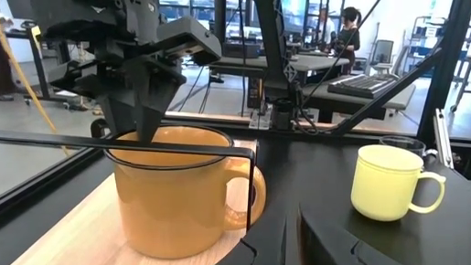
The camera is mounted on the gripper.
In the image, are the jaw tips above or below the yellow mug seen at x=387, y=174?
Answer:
Below.
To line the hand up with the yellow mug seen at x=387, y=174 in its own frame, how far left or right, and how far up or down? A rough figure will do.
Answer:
Right 6 inches; down 3 inches.
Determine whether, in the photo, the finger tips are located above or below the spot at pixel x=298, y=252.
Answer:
Above.
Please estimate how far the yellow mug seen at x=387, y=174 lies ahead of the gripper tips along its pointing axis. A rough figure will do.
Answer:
10 inches.
